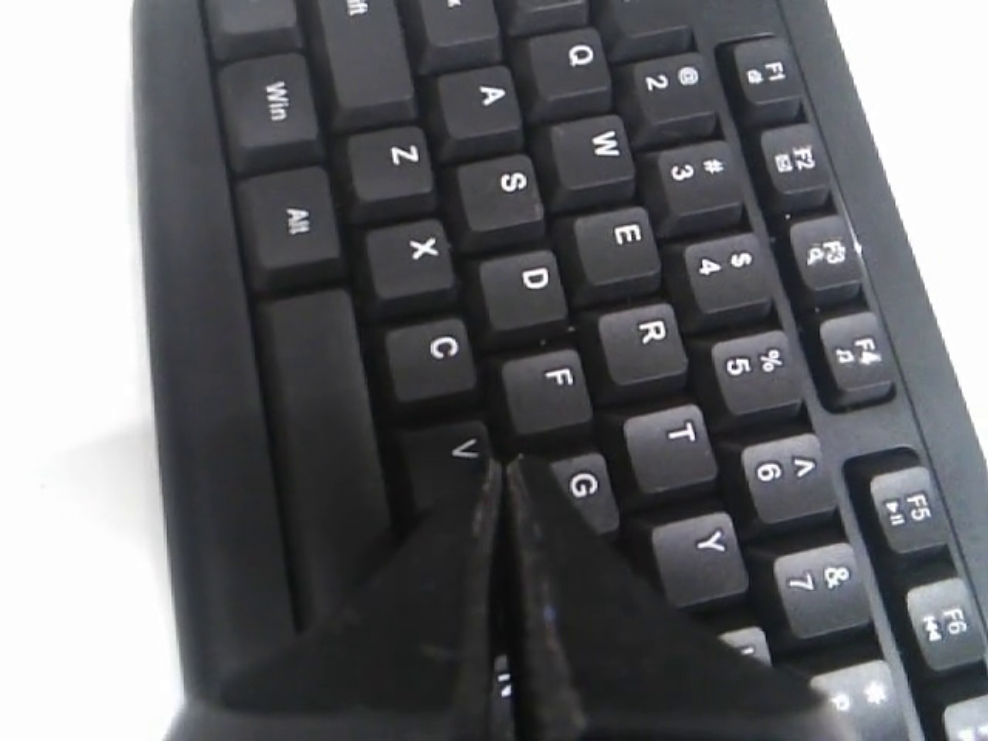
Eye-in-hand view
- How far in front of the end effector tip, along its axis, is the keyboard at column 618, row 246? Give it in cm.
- Around 3.8 cm forward.
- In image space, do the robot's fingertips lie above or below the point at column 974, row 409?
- In the picture, the robot's fingertips are below the point at column 974, row 409.
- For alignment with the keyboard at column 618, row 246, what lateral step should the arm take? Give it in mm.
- From here, 22 mm to the right.
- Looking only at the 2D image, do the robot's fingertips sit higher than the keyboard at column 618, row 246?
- No.
